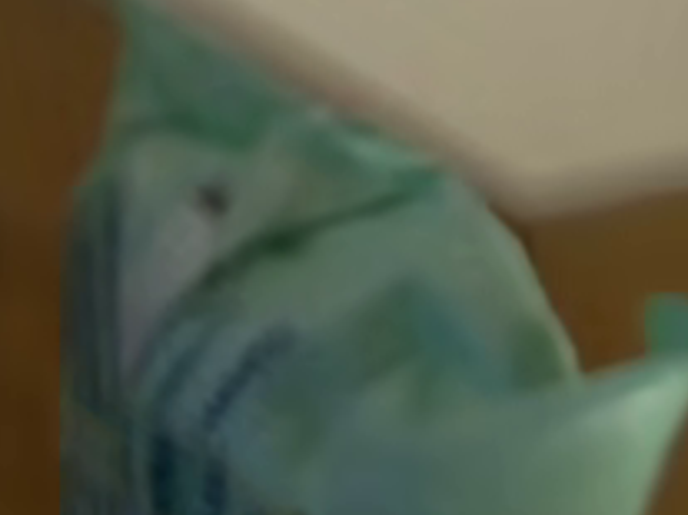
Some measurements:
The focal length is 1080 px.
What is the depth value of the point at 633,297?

approximately 55 cm

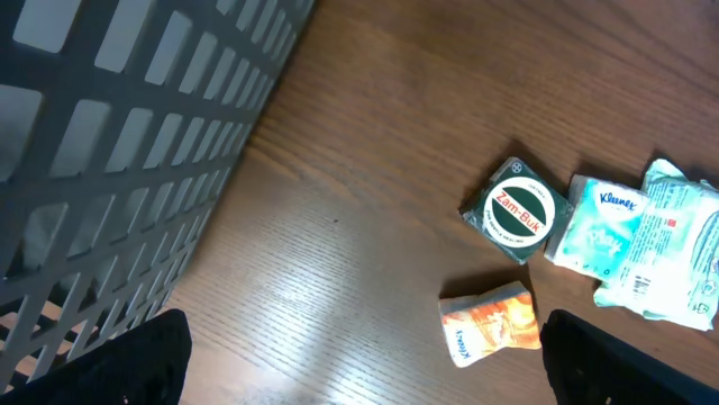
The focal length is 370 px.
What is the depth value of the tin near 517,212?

approximately 29 cm

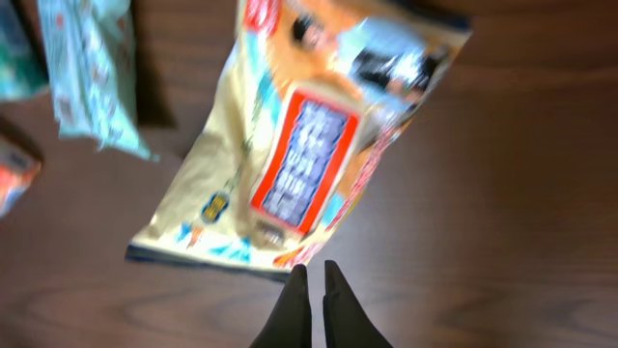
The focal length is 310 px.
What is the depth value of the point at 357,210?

approximately 25 cm

